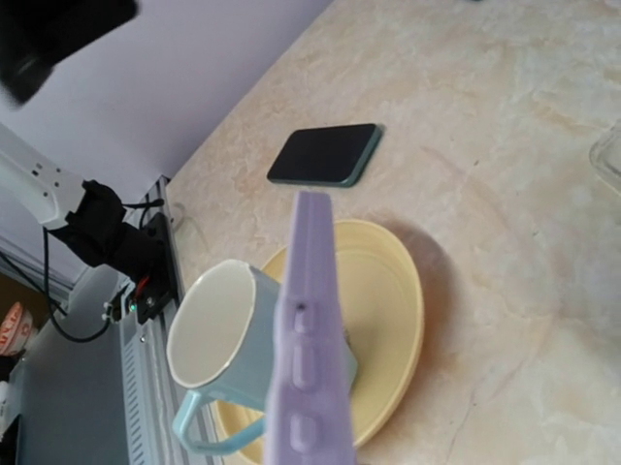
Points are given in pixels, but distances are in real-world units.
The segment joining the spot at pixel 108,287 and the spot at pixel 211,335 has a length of 52.7 centimetres.
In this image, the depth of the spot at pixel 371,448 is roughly 30.3 centimetres.
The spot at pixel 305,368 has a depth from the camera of 7.2 centimetres.
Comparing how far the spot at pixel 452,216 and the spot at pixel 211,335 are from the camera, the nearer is the spot at pixel 211,335.
